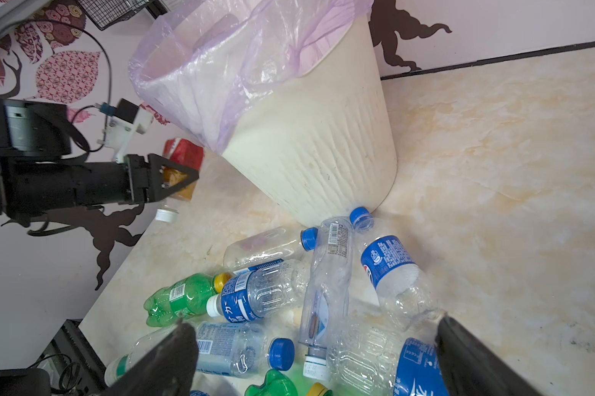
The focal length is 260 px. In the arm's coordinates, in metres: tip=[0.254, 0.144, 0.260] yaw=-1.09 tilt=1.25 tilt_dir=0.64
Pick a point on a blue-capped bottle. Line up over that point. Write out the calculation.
Blue-capped bottle: pixel (399, 280)
Spot straight below the gripper: (408, 391)
Error right in the picture ≈ 0.013 m, ignoring height (the point only appears left of the landing spot because of the viewpoint)
Error up in the picture ≈ 0.089 m
Picture right, in the arm's axes = (cos(yaw), sin(yaw)) = (cos(-1.09), sin(-1.09)) = (0.462, -0.887)
Picture up, in the arm's axes = (-sin(yaw), cos(yaw)) = (0.887, 0.462)
Move = error right * picture right + error up * picture up = 0.013 * (0.462, -0.887) + 0.089 * (0.887, 0.462) = (0.085, 0.030) m
Target = tip + move = (0.254, 0.144) + (0.085, 0.030) = (0.339, 0.174) m
Distance to move = sqrt(0.085^2 + 0.030^2) = 0.090 m
Lined up already (within 0.02 m)? 0.090 >= 0.02, so no
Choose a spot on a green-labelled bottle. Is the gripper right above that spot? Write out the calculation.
Green-labelled bottle: pixel (180, 300)
Spot straight below the gripper: (408, 391)
Error right in the picture ≈ -0.324 m
Error up in the picture ≈ 0.126 m
Picture right, in the arm's axes = (cos(yaw), sin(yaw)) = (cos(-1.09), sin(-1.09)) = (0.462, -0.887)
Picture up, in the arm's axes = (-sin(yaw), cos(yaw)) = (0.887, 0.462)
Move = error right * picture right + error up * picture up = -0.324 * (0.462, -0.887) + 0.126 * (0.887, 0.462) = (-0.038, 0.346) m
Target = tip + move = (0.254, 0.144) + (-0.038, 0.346) = (0.216, 0.490) m
Distance to move = sqrt((-0.038)^2 + 0.346^2) = 0.348 m
Lined up (within 0.02 m)? 0.348 >= 0.02, so no
